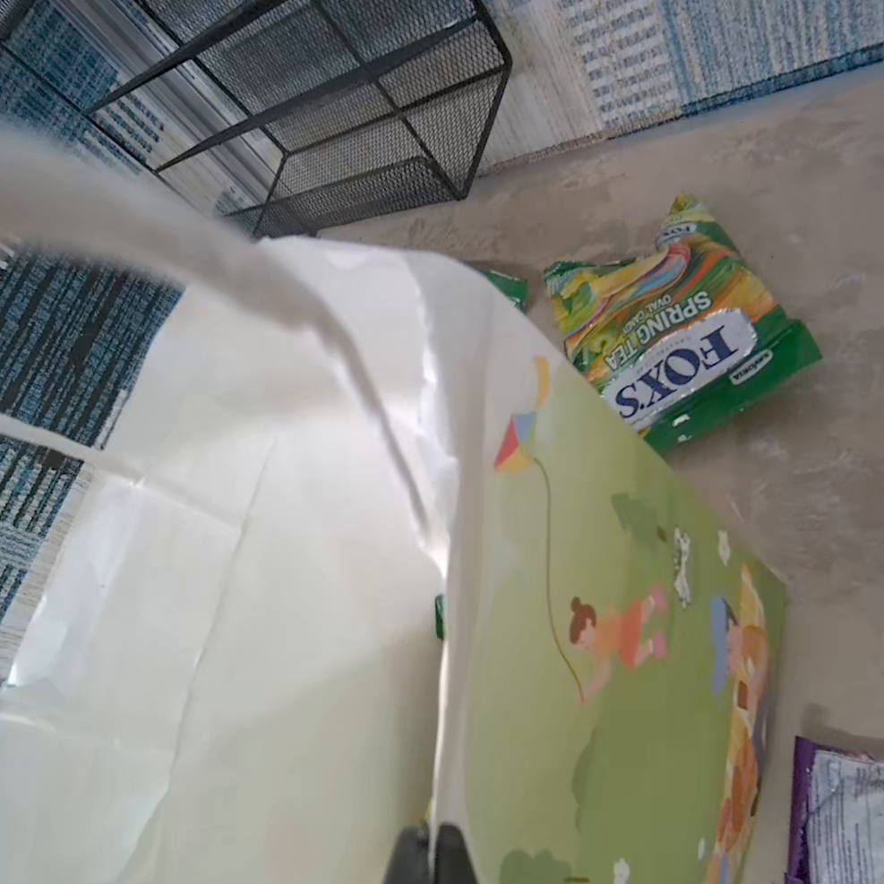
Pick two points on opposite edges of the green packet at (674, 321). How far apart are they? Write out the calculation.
Actual size ≈ 10.8 cm
Edges: (635, 259), (733, 414)
Size in pixels = √((733 - 635)² + (414 - 259)²) = 183 px
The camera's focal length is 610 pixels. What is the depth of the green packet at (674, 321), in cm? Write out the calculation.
Distance = focal length × actual size / size in pixels = 610 × 10.8 / 183 = 36.0 cm
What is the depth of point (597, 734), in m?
0.144
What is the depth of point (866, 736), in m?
0.262
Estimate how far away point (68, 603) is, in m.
0.193
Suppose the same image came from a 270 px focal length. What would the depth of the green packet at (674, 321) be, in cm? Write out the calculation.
Distance = focal length × actual size / size in pixels = 270 × 10.8 / 183 = 15.9 cm
